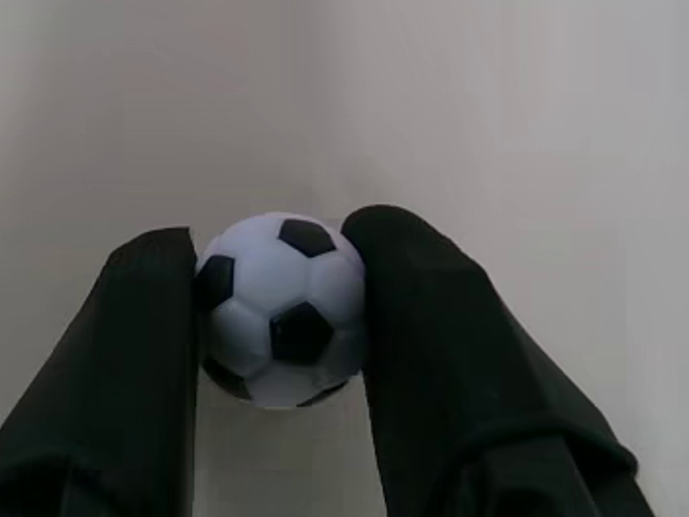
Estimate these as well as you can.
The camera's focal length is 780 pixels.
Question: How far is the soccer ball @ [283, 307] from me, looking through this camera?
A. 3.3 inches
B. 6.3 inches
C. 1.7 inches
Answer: A

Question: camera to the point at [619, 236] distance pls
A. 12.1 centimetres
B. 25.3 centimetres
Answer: A

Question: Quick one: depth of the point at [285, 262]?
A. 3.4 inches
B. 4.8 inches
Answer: A

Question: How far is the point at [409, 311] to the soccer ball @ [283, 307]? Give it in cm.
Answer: 1.4 centimetres

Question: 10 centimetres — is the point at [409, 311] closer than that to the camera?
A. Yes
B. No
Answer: A

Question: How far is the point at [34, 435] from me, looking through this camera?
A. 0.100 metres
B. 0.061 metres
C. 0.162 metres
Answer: B

